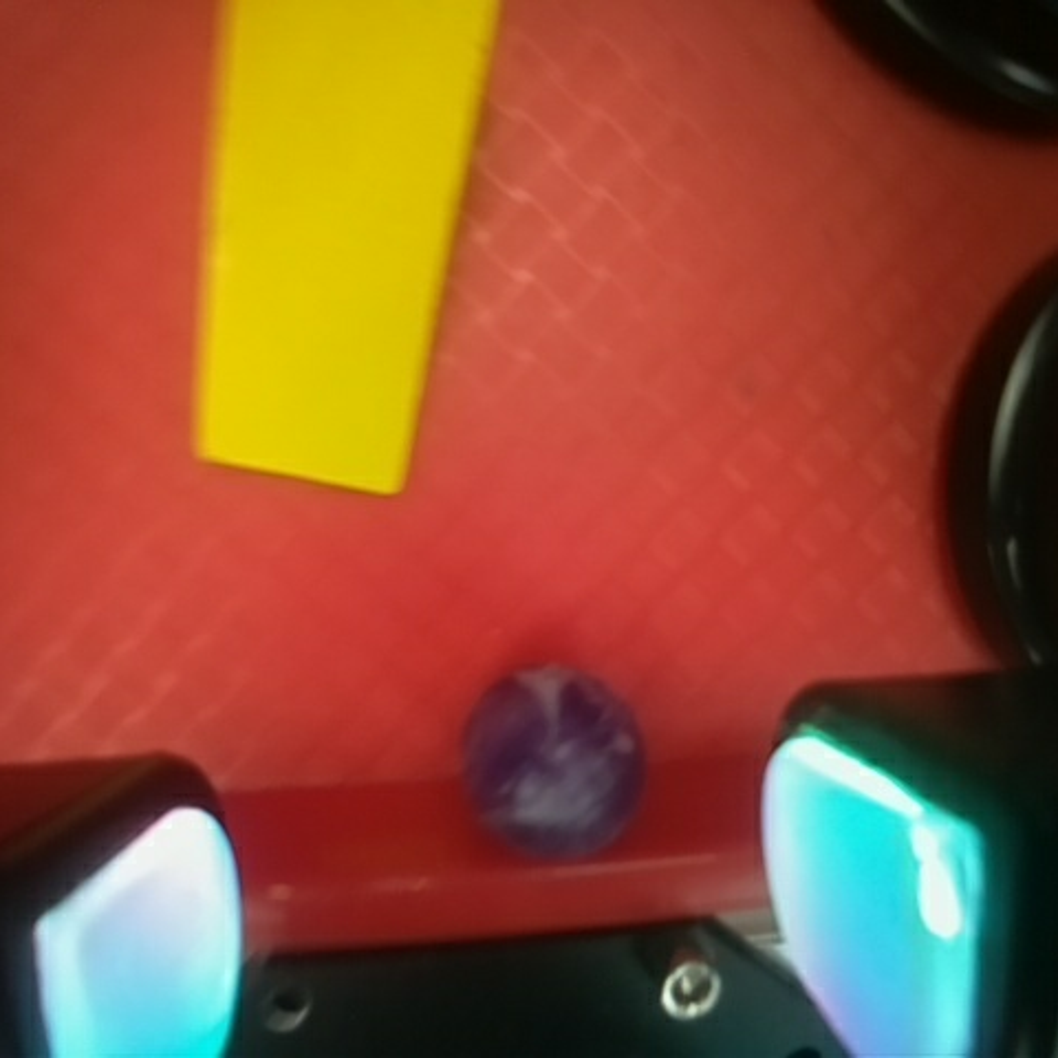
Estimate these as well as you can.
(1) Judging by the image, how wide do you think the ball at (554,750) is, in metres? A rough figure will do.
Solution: About 0.02 m, judging by the image.
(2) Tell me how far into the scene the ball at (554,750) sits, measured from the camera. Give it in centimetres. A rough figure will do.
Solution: Depth: 9 cm.
